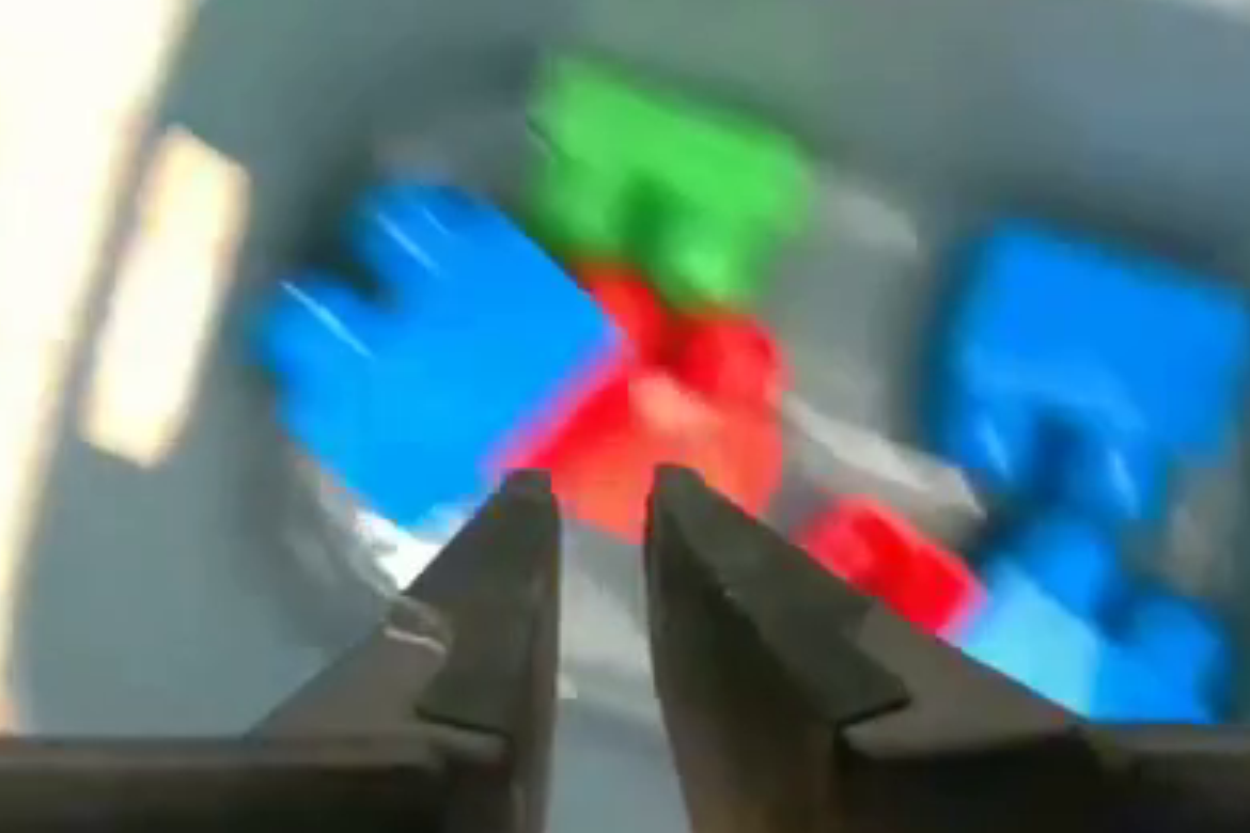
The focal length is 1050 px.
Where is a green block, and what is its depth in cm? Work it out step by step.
Location: (671, 190)
Edges: (548, 151), (783, 236)
Apparent size = √((783 − 548)² + (236 − 151)²) = 250 px
True size ≈ 6.0 cm
Distance = focal length × true size ÷ apparent size = 1050 × 6.0 ÷ 250 = 25.2 cm
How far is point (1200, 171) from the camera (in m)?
0.209
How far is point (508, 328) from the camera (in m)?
0.220
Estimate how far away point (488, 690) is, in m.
0.063
